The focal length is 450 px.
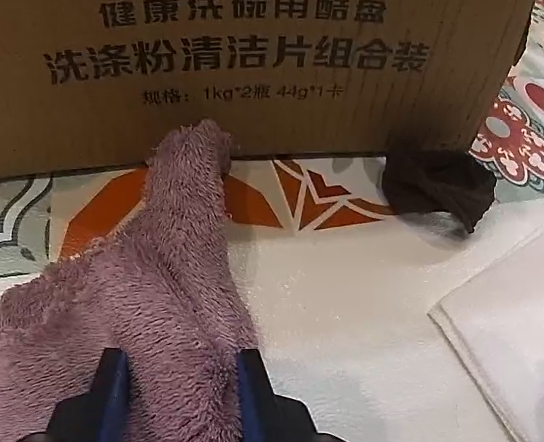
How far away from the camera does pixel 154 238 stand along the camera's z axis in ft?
0.423

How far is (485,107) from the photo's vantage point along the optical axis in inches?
7.05

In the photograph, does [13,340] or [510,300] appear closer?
[13,340]

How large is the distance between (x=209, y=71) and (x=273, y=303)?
0.265 feet

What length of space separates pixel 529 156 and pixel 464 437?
0.517 feet

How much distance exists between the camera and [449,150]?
0.200 meters

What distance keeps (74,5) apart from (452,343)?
0.543 feet

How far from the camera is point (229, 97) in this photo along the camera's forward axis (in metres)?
0.156

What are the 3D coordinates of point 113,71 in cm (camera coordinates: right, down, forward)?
(-5.1, -5.1, 13.8)

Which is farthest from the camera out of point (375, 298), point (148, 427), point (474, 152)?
point (474, 152)

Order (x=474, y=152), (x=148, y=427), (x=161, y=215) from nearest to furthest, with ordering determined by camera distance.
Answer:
(x=148, y=427) → (x=161, y=215) → (x=474, y=152)

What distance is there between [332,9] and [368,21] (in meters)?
0.014

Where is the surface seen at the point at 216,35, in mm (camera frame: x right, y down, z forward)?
(-16, -60, 135)

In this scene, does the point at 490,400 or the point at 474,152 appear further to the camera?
the point at 474,152

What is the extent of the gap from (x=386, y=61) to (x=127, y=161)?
109 millimetres

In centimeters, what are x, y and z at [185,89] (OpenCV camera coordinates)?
(-2.9, -4.6, 15.0)

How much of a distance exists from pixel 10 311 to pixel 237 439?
0.281 feet

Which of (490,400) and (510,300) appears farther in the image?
(510,300)

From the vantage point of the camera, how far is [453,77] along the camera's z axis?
163 mm

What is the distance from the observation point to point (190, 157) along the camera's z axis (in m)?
0.139

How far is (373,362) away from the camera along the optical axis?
0.458 feet

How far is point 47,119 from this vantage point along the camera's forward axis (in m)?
0.148

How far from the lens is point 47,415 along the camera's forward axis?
10.2cm
